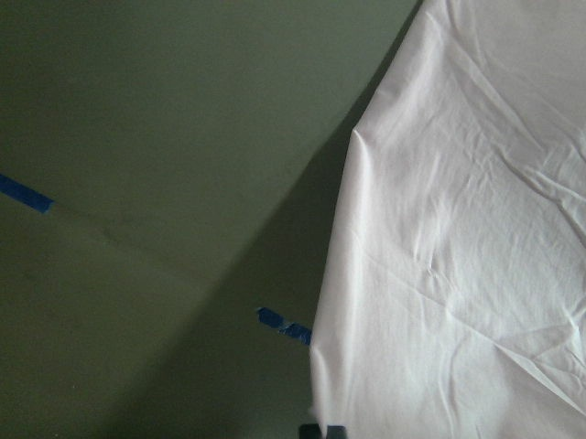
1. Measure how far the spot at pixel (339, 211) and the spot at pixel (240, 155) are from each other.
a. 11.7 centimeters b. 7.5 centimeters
b
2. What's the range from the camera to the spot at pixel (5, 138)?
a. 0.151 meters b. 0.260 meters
b
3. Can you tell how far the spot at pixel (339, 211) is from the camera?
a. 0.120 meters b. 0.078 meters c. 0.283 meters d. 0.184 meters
c
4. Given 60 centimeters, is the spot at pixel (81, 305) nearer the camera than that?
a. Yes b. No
a
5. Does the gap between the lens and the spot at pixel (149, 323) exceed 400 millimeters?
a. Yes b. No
b
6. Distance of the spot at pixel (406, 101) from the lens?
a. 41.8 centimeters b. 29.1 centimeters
b
